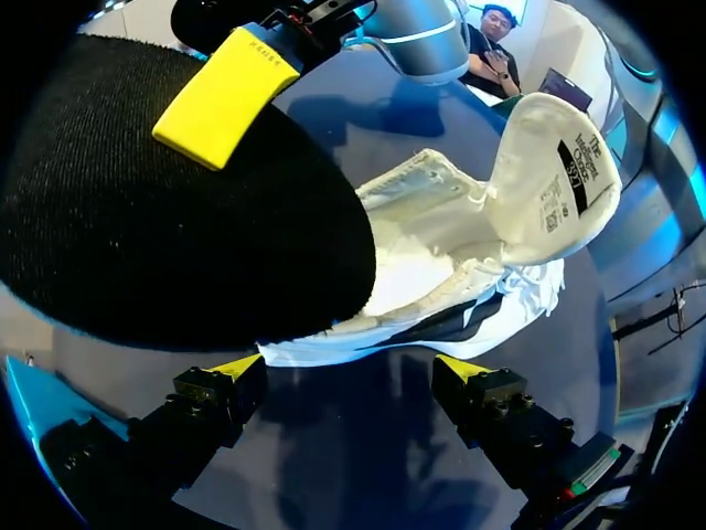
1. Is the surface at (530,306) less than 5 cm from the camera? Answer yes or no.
No.
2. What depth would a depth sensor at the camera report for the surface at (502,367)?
16.5 cm.
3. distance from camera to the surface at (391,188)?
11.2 cm.
